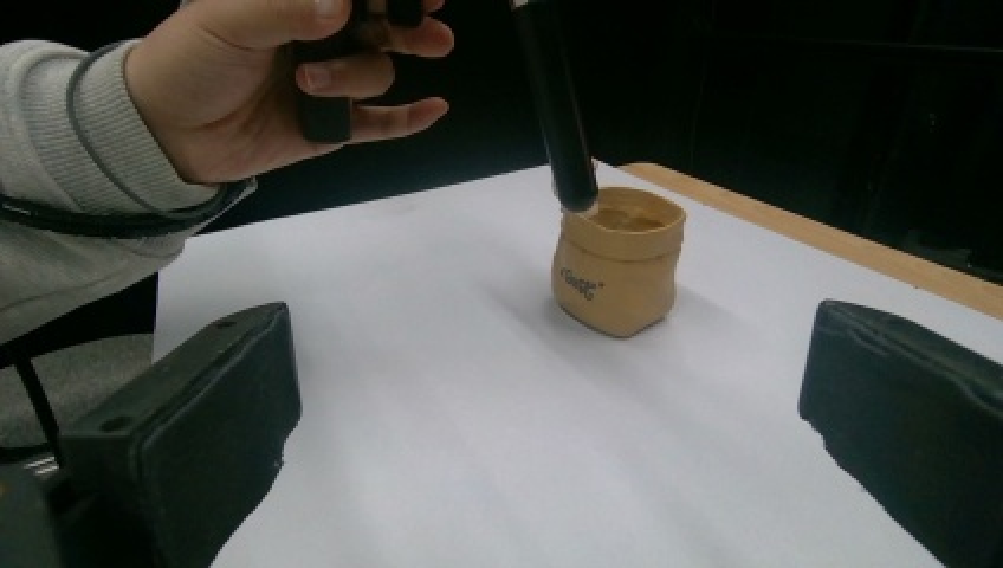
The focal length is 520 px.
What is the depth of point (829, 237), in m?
0.492
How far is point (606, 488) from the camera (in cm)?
23.6
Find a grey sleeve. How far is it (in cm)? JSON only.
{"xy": [65, 270], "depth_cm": 25.9}
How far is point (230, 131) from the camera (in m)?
0.251
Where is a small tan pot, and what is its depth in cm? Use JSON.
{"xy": [618, 252], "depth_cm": 30.6}
